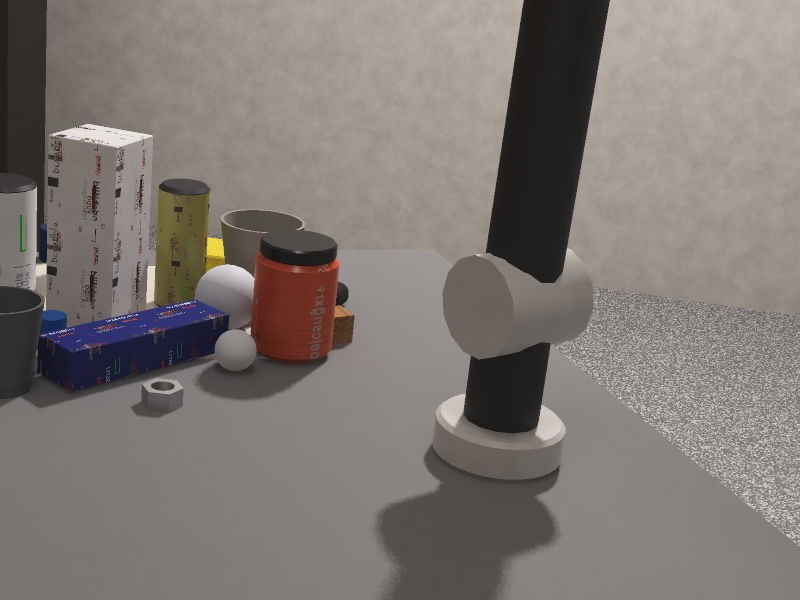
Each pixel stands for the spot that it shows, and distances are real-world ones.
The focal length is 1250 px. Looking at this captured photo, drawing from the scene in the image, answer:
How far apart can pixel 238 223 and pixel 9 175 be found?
247 millimetres

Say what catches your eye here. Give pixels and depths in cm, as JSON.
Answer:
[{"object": "nut", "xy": [162, 394], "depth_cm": 109.1}]

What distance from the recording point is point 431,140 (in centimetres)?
423.8

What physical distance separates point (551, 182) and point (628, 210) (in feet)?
10.89

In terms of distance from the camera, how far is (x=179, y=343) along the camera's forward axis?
3.896ft

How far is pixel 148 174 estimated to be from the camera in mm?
1225

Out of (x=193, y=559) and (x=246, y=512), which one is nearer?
(x=193, y=559)

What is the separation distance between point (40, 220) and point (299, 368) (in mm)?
2975

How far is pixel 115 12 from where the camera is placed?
4245 mm

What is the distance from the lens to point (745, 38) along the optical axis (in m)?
4.00

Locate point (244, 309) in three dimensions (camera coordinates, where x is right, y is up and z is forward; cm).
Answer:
(-15.7, -1.0, 126.3)

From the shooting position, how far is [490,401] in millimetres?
1040

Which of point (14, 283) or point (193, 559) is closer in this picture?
point (193, 559)

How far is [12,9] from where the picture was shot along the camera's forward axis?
3.74 meters

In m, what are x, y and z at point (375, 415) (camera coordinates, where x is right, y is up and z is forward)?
(-0.022, -0.105, 1.136)

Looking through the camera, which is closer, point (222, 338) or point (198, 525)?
point (198, 525)

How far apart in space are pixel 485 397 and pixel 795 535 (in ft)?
6.35

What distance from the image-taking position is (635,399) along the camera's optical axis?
3.40m
